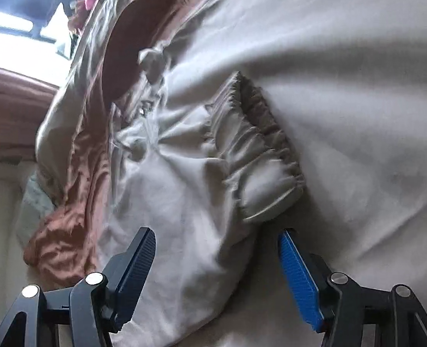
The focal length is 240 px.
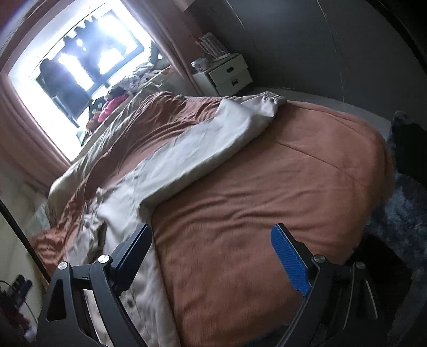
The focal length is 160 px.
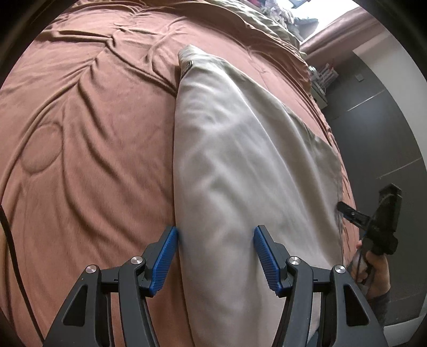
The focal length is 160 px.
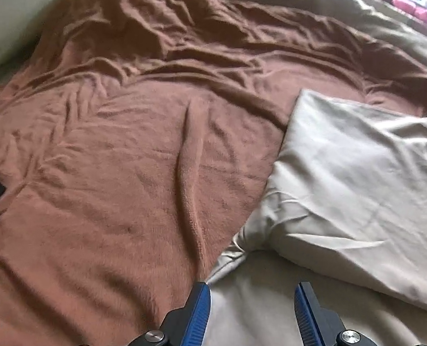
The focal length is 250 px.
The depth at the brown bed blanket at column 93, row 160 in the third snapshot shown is 11.0cm.
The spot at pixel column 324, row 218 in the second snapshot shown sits 20.1cm from the camera.
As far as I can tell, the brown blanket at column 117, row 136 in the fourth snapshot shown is 27.5cm from the camera.
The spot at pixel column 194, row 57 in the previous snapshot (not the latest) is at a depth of 15.8cm.
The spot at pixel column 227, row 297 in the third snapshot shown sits 9.4cm from the camera.
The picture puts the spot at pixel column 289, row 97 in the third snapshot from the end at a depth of 108.7cm.
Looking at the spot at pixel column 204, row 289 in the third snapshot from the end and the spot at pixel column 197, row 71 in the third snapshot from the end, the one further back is the spot at pixel column 197, row 71 in the third snapshot from the end.
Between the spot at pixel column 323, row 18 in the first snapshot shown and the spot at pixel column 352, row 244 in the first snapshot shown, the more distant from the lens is the spot at pixel column 323, row 18 in the first snapshot shown.
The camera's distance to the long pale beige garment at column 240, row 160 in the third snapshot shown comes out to 13.0cm.
